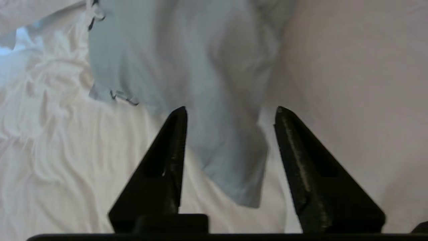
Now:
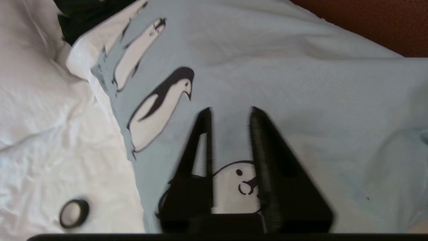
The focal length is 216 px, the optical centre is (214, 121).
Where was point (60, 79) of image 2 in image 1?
out of view
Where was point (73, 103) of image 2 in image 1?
out of view
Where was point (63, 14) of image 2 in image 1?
out of view
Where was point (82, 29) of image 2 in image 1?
out of view
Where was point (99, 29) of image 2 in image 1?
out of view
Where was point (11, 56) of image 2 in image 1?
out of view
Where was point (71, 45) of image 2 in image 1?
out of view
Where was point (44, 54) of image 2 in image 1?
out of view
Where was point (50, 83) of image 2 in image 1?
out of view
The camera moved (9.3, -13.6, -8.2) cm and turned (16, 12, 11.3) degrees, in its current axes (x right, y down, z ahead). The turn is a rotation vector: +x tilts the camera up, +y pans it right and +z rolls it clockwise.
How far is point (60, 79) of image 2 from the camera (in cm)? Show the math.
Same point in image 1: out of view, so can't triangulate
Depth by eye ≈ 62.0 cm
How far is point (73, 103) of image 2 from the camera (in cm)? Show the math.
Same point in image 1: out of view, so can't triangulate
Depth by eye ≈ 60.8 cm
